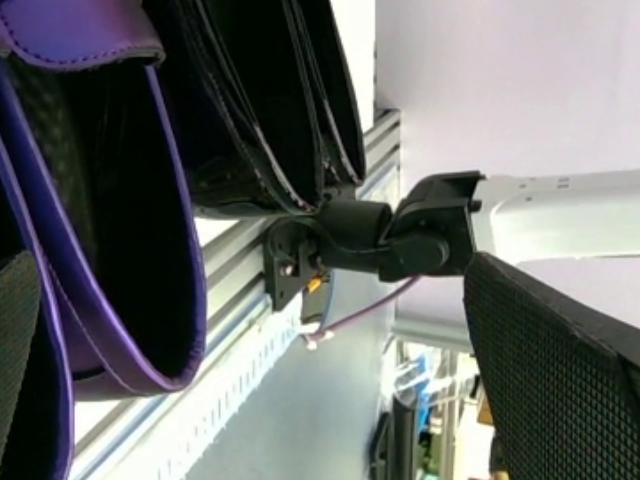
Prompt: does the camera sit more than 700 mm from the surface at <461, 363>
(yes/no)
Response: Yes

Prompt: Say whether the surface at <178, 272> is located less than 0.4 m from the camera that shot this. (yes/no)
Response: Yes

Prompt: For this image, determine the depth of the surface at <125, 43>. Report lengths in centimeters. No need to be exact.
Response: 18 cm

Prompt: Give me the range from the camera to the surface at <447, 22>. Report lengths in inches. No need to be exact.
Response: 32 in

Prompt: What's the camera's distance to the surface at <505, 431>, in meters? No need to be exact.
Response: 0.13 m

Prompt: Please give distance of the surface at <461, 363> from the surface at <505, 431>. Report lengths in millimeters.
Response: 1070 mm

